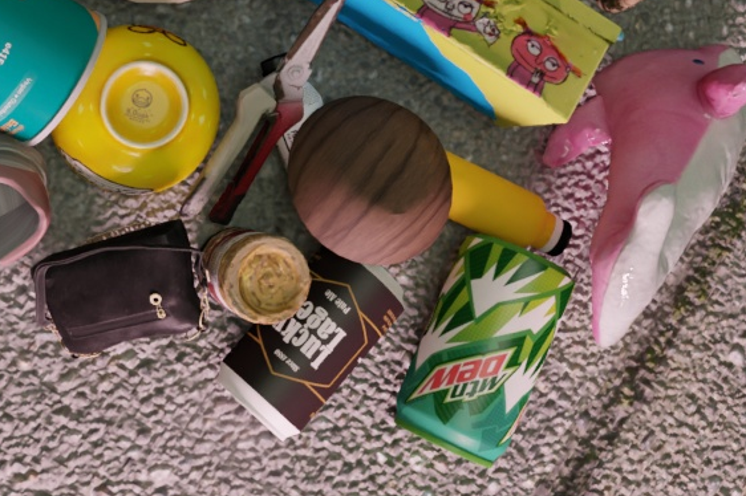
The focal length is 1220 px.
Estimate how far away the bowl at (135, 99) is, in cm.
81.0
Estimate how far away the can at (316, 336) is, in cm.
82.6
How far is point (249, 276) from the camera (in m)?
0.774
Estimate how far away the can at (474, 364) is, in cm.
84.8
